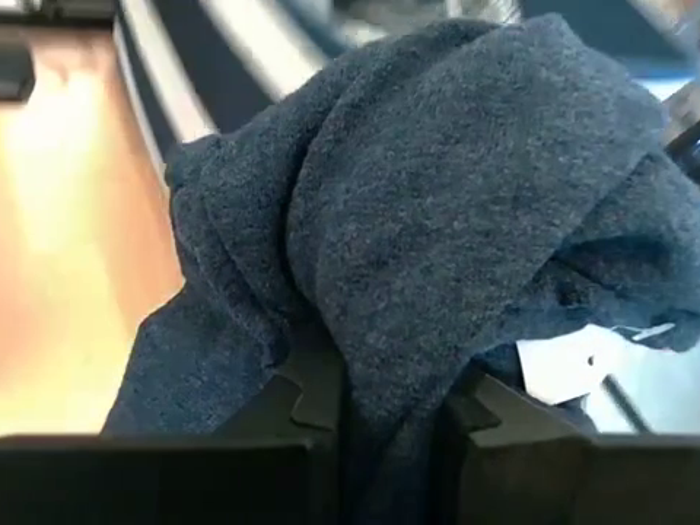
<question>What's the distance from my viewpoint to pixel (31,349) in centimetres?</question>
<answer>29.1 centimetres</answer>
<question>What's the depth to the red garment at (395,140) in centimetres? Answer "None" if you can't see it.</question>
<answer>None</answer>
<question>Find a dark garment. Give the pixel, then the depth in centimetres. Answer "None" if you can't see it.</question>
<answer>(376,328), 7.7 centimetres</answer>
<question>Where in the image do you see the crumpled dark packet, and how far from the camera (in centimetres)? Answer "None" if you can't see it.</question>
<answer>None</answer>
